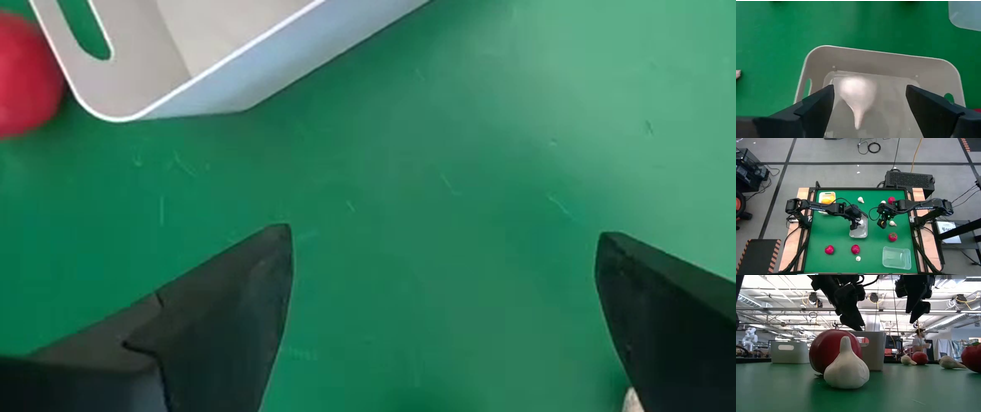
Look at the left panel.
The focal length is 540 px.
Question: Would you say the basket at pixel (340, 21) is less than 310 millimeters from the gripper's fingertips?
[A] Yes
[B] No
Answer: A

